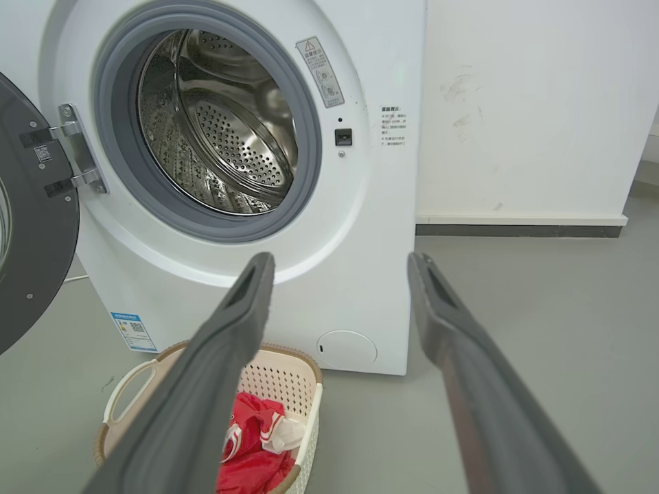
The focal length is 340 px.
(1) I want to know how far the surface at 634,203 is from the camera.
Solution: The distance between the lens and the surface at 634,203 is 120.9 cm.
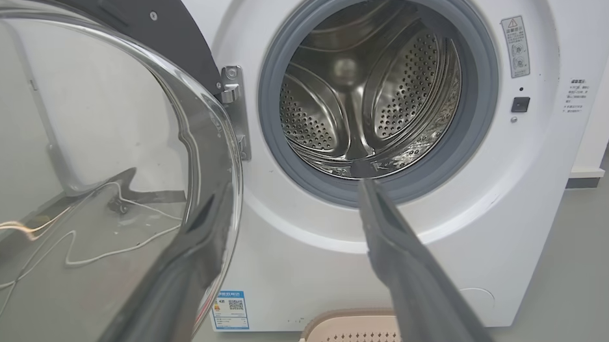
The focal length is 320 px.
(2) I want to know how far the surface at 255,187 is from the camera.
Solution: The distance between the lens and the surface at 255,187 is 52.8 cm.
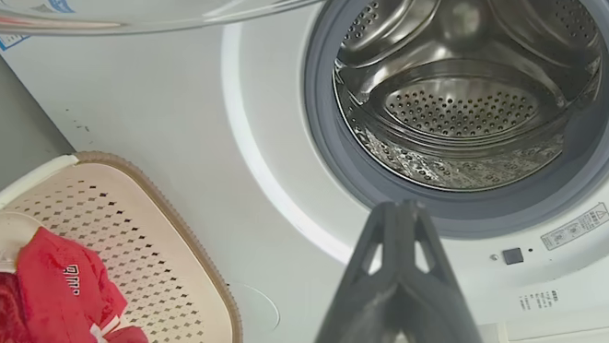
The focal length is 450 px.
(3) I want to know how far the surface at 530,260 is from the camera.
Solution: The distance between the lens and the surface at 530,260 is 50.6 cm.
